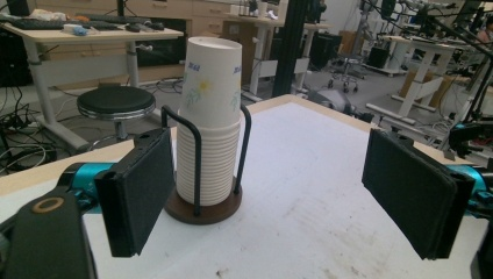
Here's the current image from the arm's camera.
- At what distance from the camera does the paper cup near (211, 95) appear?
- 24.2cm
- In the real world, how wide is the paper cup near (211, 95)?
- 5.5cm
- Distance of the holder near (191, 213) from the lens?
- 29.8cm
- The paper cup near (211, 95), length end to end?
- 9.6cm
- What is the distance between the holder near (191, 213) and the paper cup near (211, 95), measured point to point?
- 14.4cm
